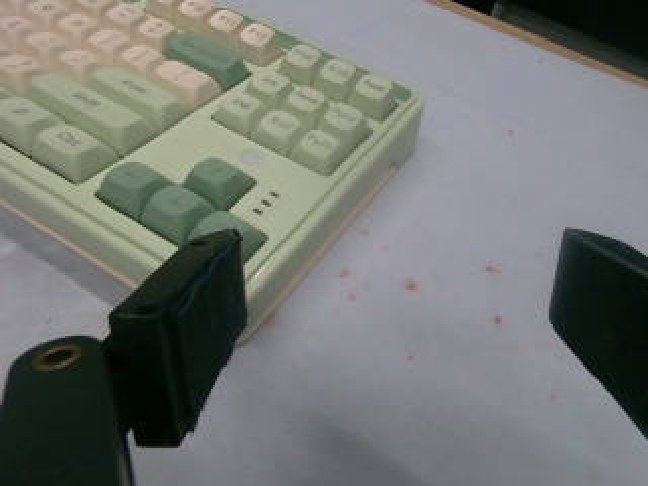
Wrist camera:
What's the distance to the spot at (219,77) from the camera position? [centimetres] It's roughly 19.8 cm from the lens.
How far apart, point to point, are the spot at (219,77) and the spot at (120,47)? [centimetres] 4.7 cm or so.
Give the depth of the spot at (209,150) relative to the camera. [centimetres] Estimated at 17.4 cm.
What is the depth value of the spot at (379,357)? [centimetres] Estimated at 15.3 cm.
